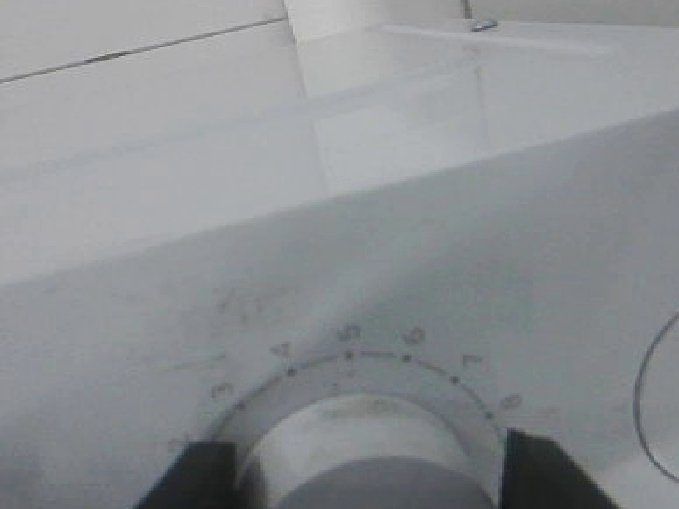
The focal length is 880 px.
Question: the depth at point column 634, row 209?
A: 3.0 inches
B: 4.9 inches
Answer: B

Question: Tell me how much more distant point column 144, row 20 is than point column 576, row 348.
A: 13.0 inches
B: 28.2 inches
Answer: B

Question: At what distance from the camera does point column 541, row 264 appear?
A: 11.8 inches
B: 7.6 inches
C: 4.9 inches
D: 18.4 inches
Answer: C

Question: which of point column 646, row 286 and point column 337, row 28 does the camera see from farther away
A: point column 337, row 28
B: point column 646, row 286
Answer: A

Question: How long would a straight line from point column 634, row 209 to point column 541, row 264 be?
Answer: 0.6 inches.

Question: Camera distance of point column 650, row 297?
A: 5.0 inches
B: 3.6 inches
Answer: A

